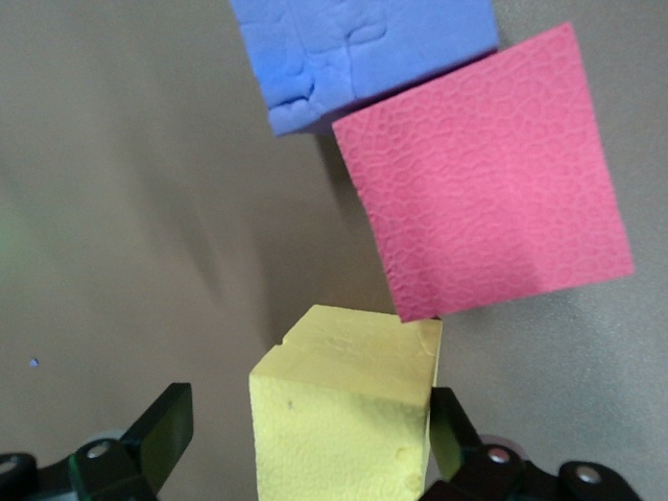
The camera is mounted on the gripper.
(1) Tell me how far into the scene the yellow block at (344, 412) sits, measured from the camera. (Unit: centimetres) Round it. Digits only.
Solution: 13
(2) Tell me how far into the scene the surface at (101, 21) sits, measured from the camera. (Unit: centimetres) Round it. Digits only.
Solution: 19
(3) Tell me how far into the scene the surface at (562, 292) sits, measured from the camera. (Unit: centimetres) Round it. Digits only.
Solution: 16
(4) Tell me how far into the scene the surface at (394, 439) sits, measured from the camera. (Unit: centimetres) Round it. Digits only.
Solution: 13
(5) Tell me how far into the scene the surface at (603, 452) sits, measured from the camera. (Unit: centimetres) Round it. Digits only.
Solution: 17
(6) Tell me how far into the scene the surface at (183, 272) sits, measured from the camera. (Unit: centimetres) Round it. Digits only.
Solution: 21
